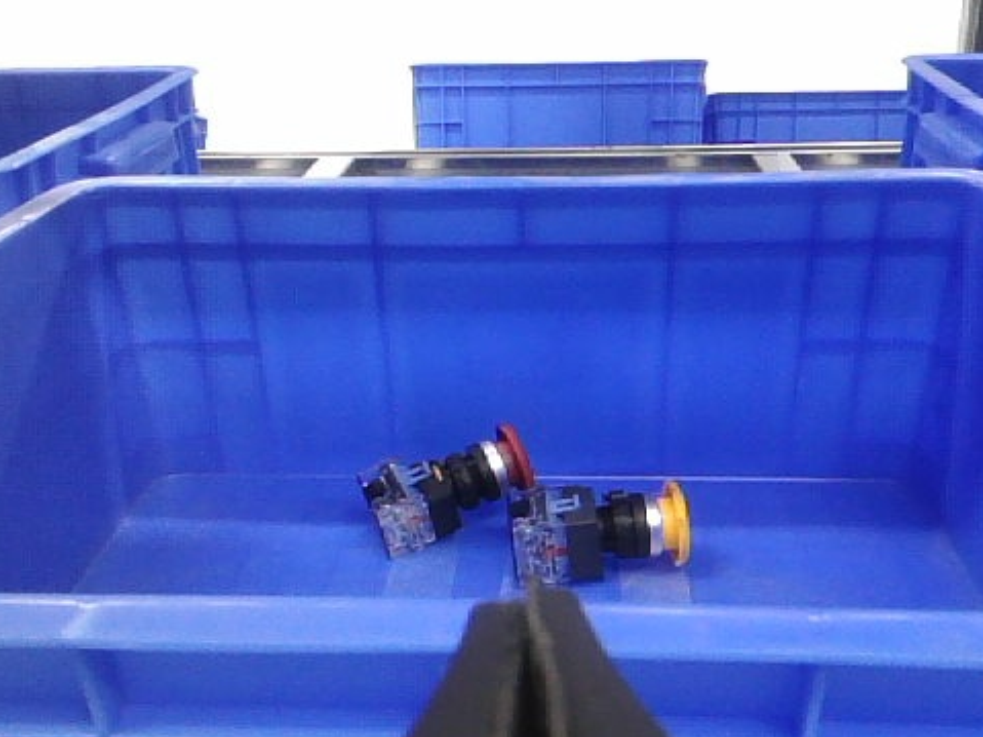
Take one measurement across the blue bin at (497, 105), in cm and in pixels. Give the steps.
Actual size ~ 41.8 cm
Edge pixels: (416, 106), (703, 102)
Size in the image = sqrt((703 - 416)**2 + (106 - 102)**2) = 287 px
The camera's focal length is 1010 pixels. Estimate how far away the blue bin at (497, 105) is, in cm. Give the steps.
Depth = focal length * actual size / size in the image = 1010 * 41.8 / 287 = 147.1 cm
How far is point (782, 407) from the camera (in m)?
0.506
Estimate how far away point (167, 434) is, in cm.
53.0
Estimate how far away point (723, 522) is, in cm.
49.5
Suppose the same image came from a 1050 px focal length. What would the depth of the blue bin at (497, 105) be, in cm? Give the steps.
Depth = focal length * actual size / size in the image = 1050 * 41.8 / 287 = 152.9 cm
